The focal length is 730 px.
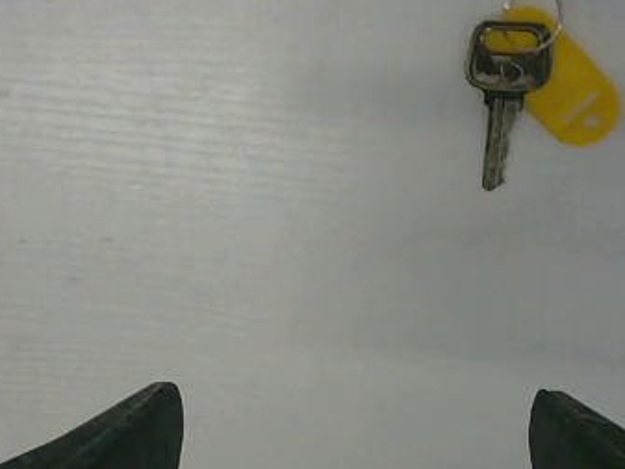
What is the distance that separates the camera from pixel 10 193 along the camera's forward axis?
0.833 ft

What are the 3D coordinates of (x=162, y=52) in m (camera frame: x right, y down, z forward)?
(-0.044, -0.054, 0.228)

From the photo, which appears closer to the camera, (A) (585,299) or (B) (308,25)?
(B) (308,25)

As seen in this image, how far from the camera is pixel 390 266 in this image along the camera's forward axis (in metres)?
0.252

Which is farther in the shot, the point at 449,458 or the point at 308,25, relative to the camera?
the point at 449,458

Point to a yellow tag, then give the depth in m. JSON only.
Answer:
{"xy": [575, 91], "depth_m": 0.220}

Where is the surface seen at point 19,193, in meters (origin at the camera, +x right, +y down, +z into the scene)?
(-0.097, -0.013, 0.254)

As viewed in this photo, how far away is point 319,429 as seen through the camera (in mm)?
288

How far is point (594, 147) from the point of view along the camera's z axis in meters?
0.227

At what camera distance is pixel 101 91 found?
23.5 centimetres

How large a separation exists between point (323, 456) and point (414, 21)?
0.174 meters

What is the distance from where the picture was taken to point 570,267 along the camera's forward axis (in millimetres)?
246

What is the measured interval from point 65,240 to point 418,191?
12.2 centimetres

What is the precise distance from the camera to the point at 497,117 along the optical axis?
224mm

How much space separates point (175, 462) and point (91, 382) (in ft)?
0.516

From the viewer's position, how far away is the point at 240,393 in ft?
0.931

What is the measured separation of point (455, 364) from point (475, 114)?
0.313 feet

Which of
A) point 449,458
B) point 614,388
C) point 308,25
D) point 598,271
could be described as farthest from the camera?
point 449,458
